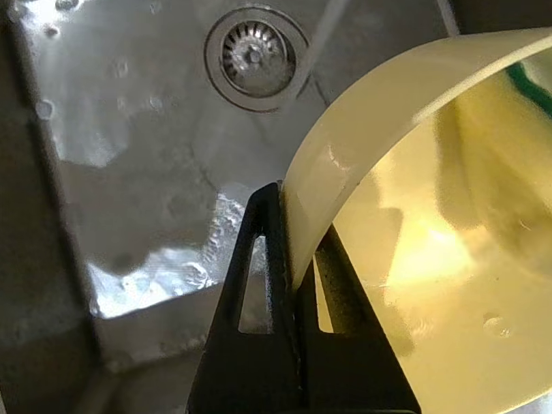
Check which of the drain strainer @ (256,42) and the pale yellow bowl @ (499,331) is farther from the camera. The drain strainer, I'd say.
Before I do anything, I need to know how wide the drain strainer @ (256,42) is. Looks like 10.2 centimeters.
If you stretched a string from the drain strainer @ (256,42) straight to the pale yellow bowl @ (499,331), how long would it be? It's about 41.0 centimeters.
